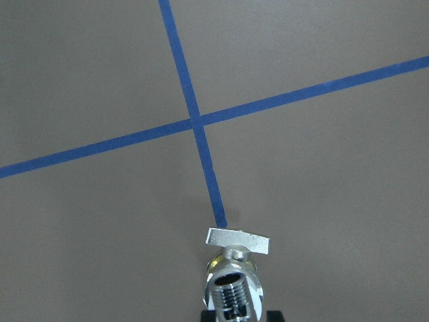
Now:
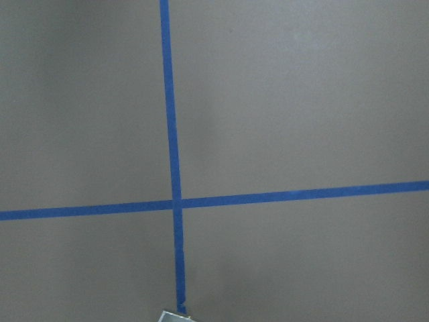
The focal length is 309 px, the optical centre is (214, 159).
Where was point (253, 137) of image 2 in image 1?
[269, 30]
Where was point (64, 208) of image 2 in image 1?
[71, 150]
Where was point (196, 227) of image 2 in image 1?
[223, 143]
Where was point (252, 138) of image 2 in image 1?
[269, 32]
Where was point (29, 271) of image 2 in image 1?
[45, 226]
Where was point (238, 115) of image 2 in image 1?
[248, 8]
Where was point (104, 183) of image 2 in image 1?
[110, 114]
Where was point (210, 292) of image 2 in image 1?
[251, 211]
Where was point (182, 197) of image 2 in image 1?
[201, 113]
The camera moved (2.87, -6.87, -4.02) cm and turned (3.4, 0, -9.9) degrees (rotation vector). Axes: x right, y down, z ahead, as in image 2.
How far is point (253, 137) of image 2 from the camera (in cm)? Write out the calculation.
In image 1: (269, 30)
Lens distortion: small
With the camera's turn undone = (269, 30) rotated by (-3.4, 0, 9.9) degrees = (287, 62)
Shift in y = 62 - 137 = -75 px
Pixels from centre = 62 - 159 = -97 px
Depth = (focal length × move down - pixels from centre × move ahead) / shift = (309 × (-6.87) - (-97) × (-4.02)) / (-75) = (-2122.83 - 389.94) / (-75) = -2512.77 / (-75) = 33.5 cm
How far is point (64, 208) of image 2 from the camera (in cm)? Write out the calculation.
In image 1: (71, 150)
Lens distortion: small
With the camera's turn undone = (71, 150) rotated by (-3.4, 0, 9.9) degrees = (73, 144)
Shift in y = 144 - 208 = -64 px
Pixels from centre = 144 - 159 = -15 px
Depth = (focal length × move down - pixels from centre × move ahead) / shift = (309 × (-6.87) - (-15) × (-4.02)) / (-64) = (-2122.83 - 60.3) / (-64) = -2183.13 / (-64) = 34.1 cm
